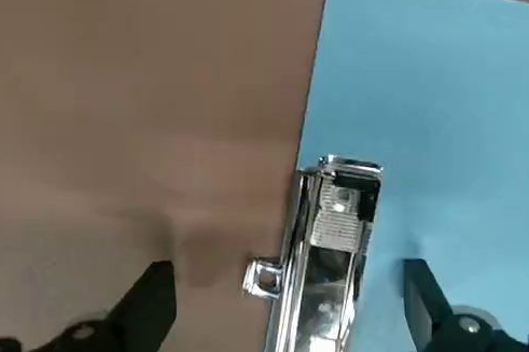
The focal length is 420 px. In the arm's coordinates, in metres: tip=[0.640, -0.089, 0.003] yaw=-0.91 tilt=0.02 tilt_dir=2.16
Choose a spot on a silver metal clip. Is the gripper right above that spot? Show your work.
Silver metal clip: at (312, 283)
Spot straight below the gripper: (293, 265)
Gap right in the image: about 0.009 m
Gap up in the image: about -0.002 m
Image right, in the arm's axes = (cos(yaw), sin(yaw)) = (cos(-0.91), sin(-0.91)) = (0.614, -0.790)
Image up, in the arm's axes = (-sin(yaw), cos(yaw)) = (0.790, 0.614)
Move = gap right * image right + gap up * image up = 0.009 * (0.614, -0.790) + (-0.002) * (0.790, 0.614) = (0.004, -0.008) m
Target = tip + move = (0.640, -0.089) + (0.004, -0.008) = (0.644, -0.097) m
Length of the move = sqrt(0.004^2 + (-0.008)^2) = 0.009 m
Lined up (within 0.02 m)? 0.009 < 0.02, so yes
